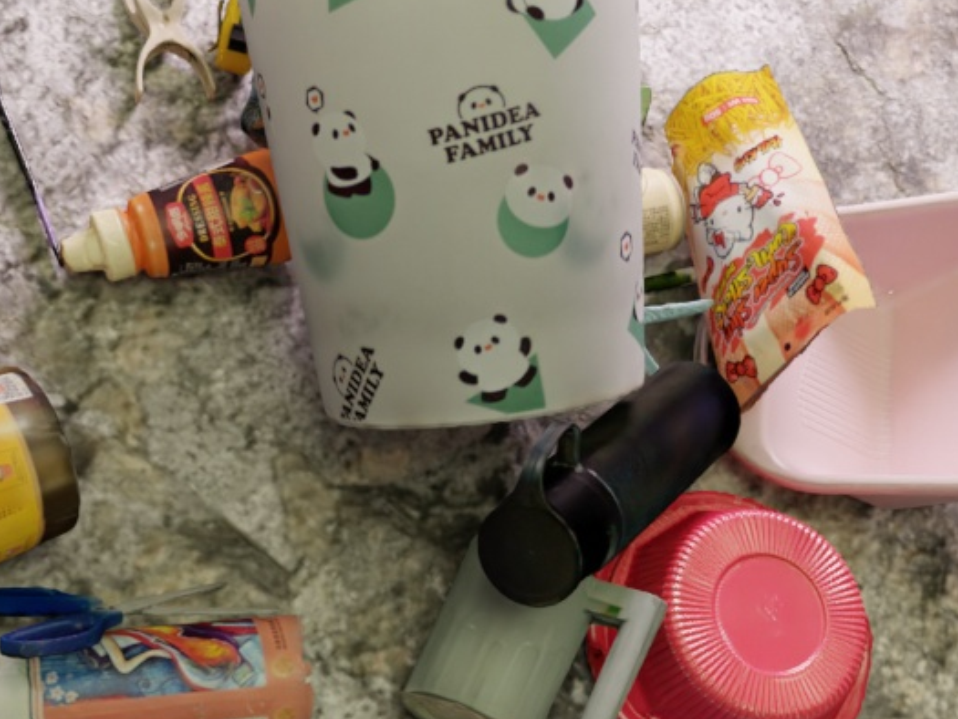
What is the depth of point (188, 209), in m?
0.946
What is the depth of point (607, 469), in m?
0.915
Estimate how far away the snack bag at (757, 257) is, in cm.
107.0
